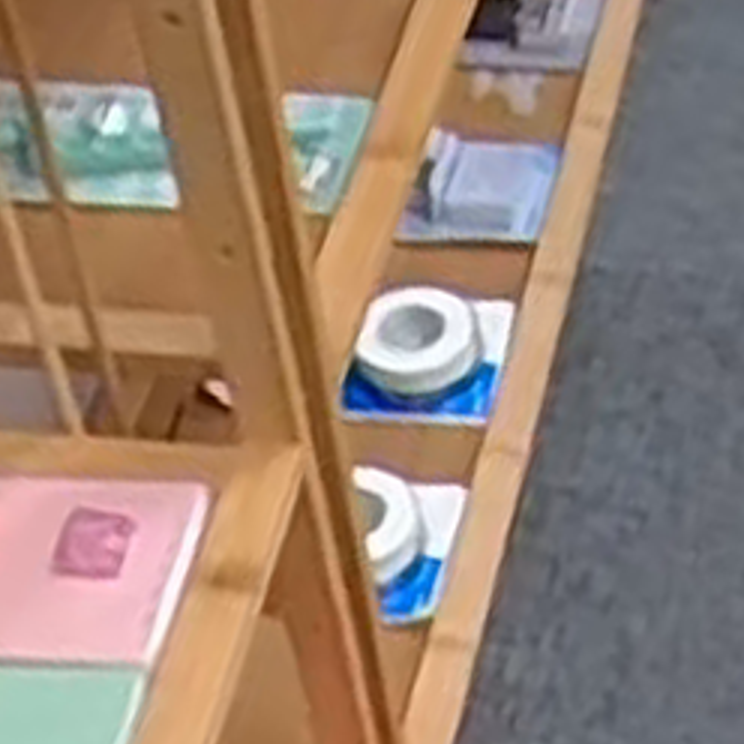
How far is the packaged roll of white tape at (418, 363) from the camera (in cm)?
123.2
